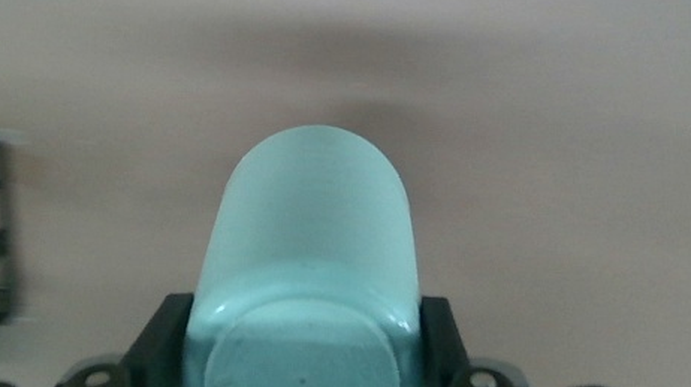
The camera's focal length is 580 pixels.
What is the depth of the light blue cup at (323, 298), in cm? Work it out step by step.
True size ≈ 5.5 cm
Opposite edges: (195, 298), (418, 298)
Size in pixels = 418 - 195 = 223 px
Distance from the camera = focal length · true size / size in pixels = 580 · 5.5 / 223 = 14.3 cm
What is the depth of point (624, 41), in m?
0.35
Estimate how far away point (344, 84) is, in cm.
36.2
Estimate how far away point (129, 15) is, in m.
0.35
